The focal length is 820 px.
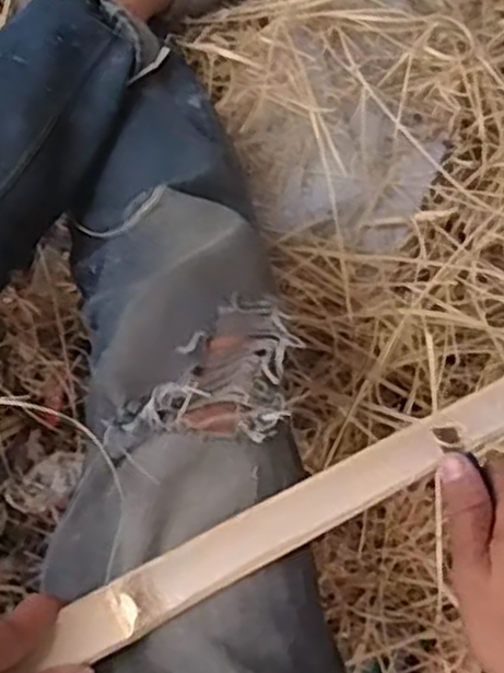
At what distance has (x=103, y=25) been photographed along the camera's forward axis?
24.49 inches

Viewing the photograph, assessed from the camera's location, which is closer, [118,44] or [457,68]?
[118,44]

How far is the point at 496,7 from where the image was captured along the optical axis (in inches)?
28.86

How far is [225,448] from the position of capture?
1.507 ft

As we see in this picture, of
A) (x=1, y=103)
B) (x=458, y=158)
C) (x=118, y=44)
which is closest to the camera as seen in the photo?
(x=1, y=103)

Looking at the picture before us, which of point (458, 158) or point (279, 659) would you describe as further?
point (458, 158)

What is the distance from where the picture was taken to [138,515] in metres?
0.439

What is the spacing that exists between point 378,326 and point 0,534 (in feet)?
1.139

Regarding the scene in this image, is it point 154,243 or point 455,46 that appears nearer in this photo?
point 154,243

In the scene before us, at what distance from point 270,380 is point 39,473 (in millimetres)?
304

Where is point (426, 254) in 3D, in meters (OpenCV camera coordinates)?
(0.145, -0.068, 0.675)

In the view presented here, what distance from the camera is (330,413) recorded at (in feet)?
2.233

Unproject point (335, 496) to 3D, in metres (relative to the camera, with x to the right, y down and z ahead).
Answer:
(0.046, 0.087, 0.462)

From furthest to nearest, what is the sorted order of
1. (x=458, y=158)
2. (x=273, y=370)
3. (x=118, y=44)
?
(x=458, y=158) → (x=118, y=44) → (x=273, y=370)

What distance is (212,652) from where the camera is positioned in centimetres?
42.0

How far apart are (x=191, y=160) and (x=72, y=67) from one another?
0.116m

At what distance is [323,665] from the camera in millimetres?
437

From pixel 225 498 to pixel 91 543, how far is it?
3.06 inches

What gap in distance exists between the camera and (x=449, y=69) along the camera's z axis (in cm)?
69.0

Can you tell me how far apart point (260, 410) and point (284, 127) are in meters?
0.330

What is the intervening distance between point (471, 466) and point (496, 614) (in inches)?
3.06

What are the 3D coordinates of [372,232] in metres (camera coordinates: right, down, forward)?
(0.101, -0.088, 0.688)

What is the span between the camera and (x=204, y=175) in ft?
1.894
